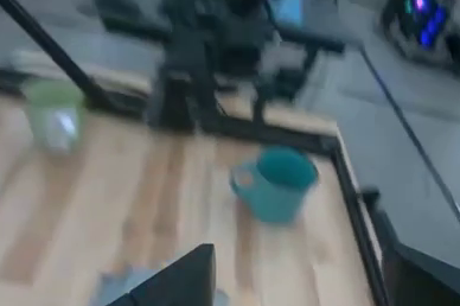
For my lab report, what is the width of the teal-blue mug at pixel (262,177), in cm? 12.0 centimeters
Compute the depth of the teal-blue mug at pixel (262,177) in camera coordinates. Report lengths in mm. 627 millimeters
